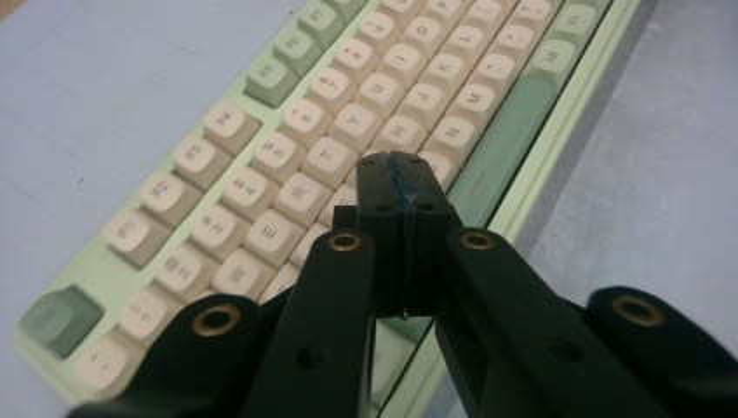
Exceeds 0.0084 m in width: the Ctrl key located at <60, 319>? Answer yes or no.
yes
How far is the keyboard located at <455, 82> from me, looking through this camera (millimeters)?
161 mm
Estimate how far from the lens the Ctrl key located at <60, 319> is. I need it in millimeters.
130 mm
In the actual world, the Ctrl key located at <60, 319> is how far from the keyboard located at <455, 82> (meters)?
0.173 m
